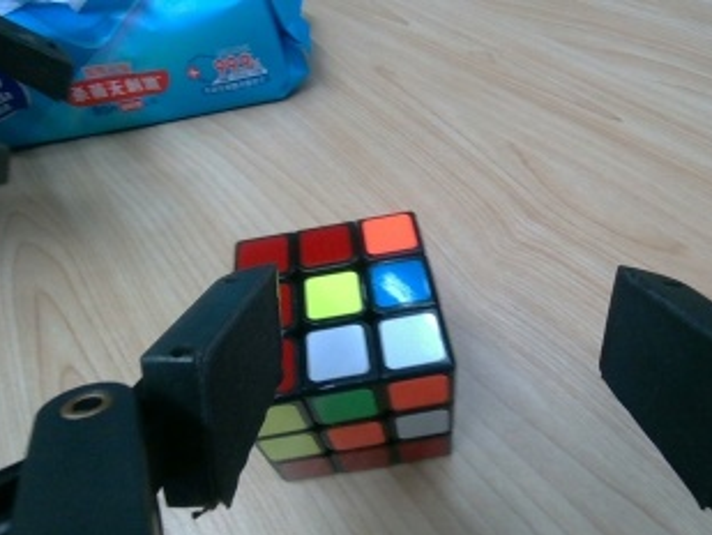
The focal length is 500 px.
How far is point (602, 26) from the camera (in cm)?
33.6
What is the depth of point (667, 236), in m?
0.21
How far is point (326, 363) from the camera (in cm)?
12.2
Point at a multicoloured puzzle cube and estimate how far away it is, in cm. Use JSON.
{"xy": [358, 418], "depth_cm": 13.1}
